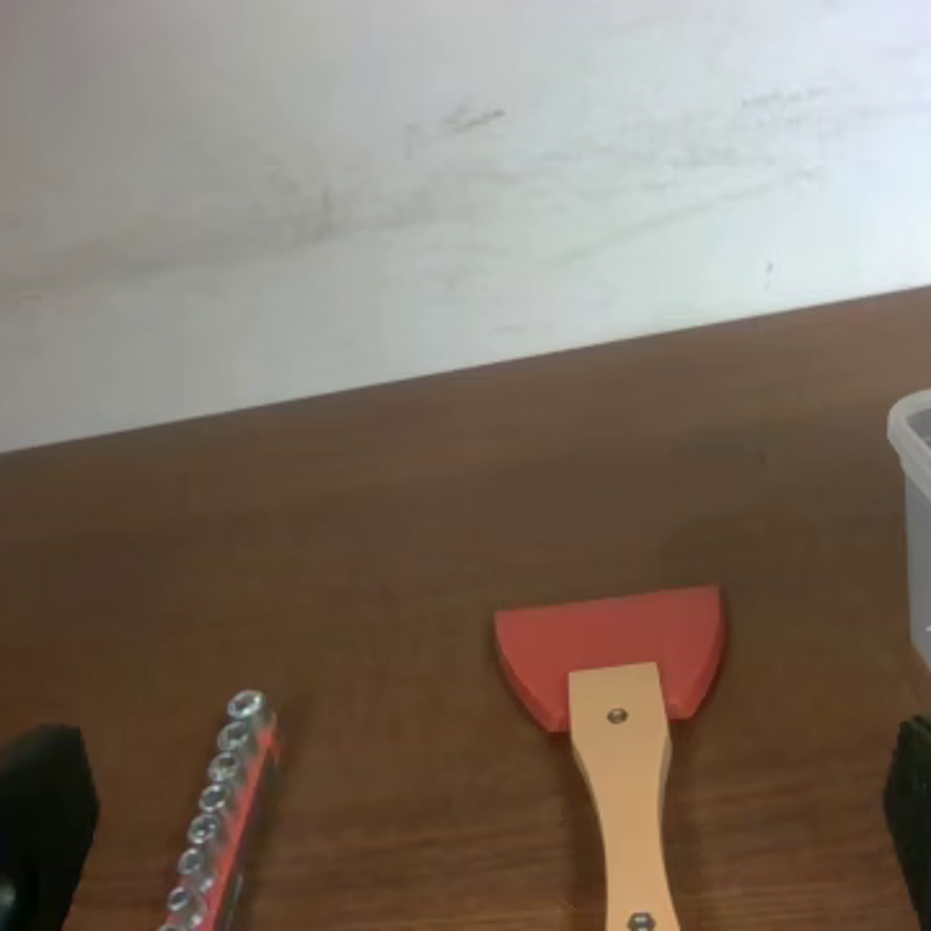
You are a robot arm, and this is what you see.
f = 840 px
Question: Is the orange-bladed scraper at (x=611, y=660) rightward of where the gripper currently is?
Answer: yes

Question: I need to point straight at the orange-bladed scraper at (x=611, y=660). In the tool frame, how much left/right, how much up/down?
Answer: right 2 inches / down 6 inches

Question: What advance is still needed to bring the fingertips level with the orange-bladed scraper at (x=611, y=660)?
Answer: 8 inches

